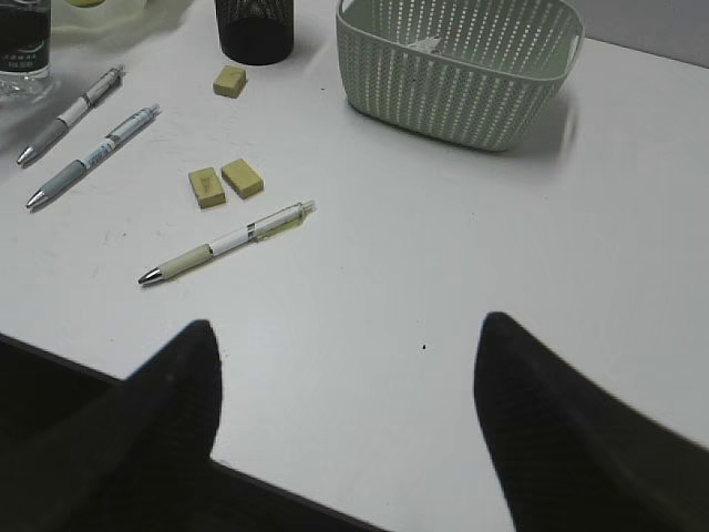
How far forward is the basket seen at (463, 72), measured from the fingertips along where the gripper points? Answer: Approx. 13.9in
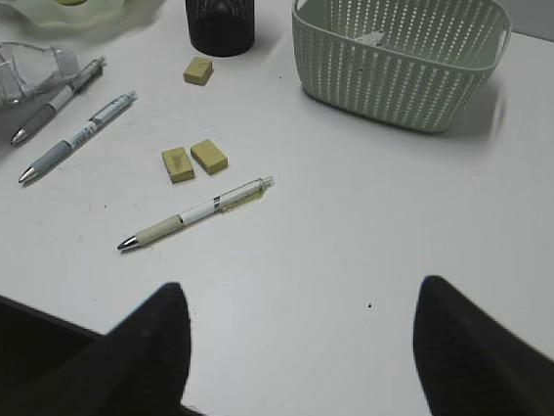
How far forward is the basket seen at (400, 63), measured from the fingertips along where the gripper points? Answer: Approx. 14.0in
